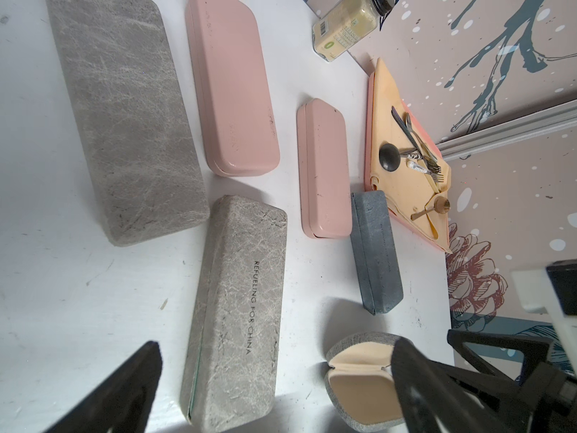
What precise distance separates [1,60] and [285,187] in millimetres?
234

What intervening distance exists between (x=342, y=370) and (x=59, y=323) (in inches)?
11.41

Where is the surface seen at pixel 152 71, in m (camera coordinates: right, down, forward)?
(-0.095, -0.094, 0.162)

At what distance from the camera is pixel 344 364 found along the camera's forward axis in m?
0.305

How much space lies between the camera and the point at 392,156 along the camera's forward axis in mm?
461

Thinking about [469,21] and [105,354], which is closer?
[105,354]

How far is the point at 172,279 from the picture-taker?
0.613 feet

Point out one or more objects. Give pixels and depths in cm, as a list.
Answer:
- closed light grey case (237, 307): 18.5 cm

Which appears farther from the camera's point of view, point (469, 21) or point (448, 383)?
point (469, 21)

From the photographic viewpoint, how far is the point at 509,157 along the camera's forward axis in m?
0.649

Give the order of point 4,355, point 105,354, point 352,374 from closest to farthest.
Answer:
point 4,355
point 105,354
point 352,374

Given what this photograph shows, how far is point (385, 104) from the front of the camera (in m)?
0.482

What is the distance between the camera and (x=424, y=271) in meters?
0.546

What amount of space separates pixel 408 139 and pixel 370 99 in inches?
6.75

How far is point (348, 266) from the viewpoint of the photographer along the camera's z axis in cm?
35.2

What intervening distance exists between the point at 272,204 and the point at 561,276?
220 mm

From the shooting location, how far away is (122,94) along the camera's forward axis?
0.485 ft

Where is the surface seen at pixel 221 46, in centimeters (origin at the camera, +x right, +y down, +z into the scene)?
(-6.0, -14.4, 21.3)
